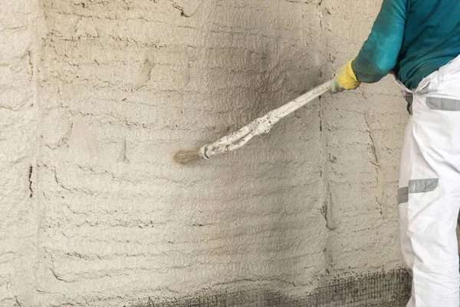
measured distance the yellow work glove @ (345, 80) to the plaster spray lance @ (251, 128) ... 0.4 m
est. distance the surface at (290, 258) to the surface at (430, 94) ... 1.0 m
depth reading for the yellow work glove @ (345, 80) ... 2.9 m
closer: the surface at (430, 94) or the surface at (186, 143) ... the surface at (430, 94)
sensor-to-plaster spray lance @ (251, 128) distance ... 2.9 m
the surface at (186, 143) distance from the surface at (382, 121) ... 1.0 m
